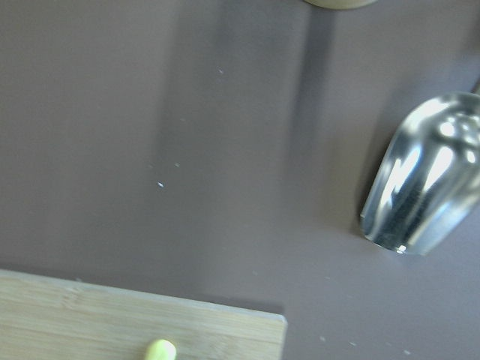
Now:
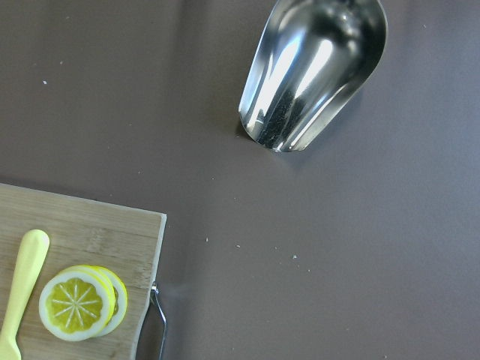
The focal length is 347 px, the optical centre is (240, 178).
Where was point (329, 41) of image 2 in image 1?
[450, 148]
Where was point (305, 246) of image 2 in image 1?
[418, 343]
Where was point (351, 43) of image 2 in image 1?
[470, 151]
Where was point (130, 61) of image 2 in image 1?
[244, 161]
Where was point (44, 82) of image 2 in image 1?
[160, 185]
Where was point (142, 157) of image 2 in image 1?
[257, 257]
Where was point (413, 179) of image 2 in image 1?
out of view
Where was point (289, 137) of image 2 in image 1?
[408, 240]
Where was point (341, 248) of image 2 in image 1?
[453, 344]
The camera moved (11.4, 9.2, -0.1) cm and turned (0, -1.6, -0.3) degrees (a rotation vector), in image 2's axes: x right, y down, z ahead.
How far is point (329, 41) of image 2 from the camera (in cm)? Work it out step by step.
Same point in image 1: (450, 148)
Lens distortion: small
Corrected for the turn = (450, 148) rotated by (0, 1.6, 0.3) degrees = (464, 149)
Parallax in x = 464 - 329 = 135 px
Pixels from centre = 464 - 240 = 224 px
Depth = (focal length × move right - pixels from centre × move ahead) / parallax = (347 × 11.4 - 224 × (-0.1)) / 135 = (3955.8 - (-22.4)) / 135 = 3978.2 / 135 = 29.5 cm
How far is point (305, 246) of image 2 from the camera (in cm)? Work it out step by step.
Same point in image 1: (418, 343)
Lens distortion: small
Corrected for the turn = (418, 343) rotated by (0, 1.6, 0.3) degrees = (430, 346)
Parallax in x = 430 - 305 = 125 px
Pixels from centre = 430 - 240 = 190 px
Depth = (focal length × move right - pixels from centre × move ahead) / parallax = (347 × 11.4 - 190 × (-0.1)) / 125 = (3955.8 - (-19)) / 125 = 3974.8 / 125 = 31.8 cm
